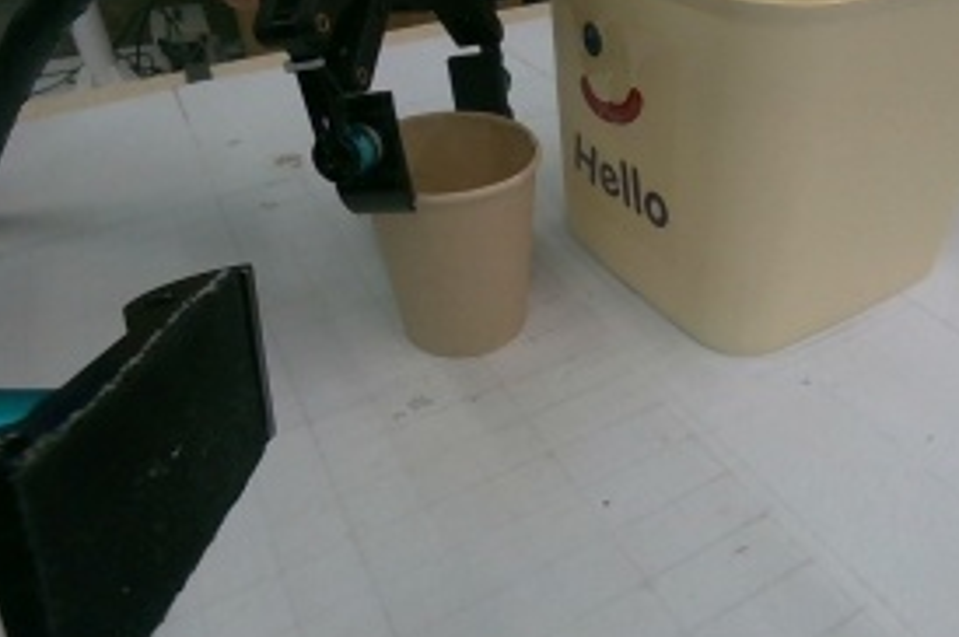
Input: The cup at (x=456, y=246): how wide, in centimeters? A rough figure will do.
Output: roughly 6 cm
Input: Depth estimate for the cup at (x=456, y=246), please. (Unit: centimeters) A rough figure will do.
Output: 28 cm from the camera.
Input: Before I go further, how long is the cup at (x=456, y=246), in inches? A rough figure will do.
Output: It's 4 in long.
